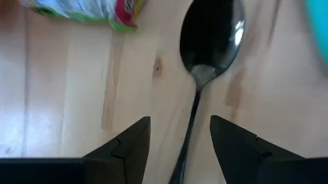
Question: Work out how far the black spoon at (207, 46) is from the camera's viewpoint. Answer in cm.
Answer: 12.4

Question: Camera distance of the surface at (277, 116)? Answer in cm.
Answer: 12.9

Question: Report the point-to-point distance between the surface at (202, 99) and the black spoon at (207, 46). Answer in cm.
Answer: 4.3

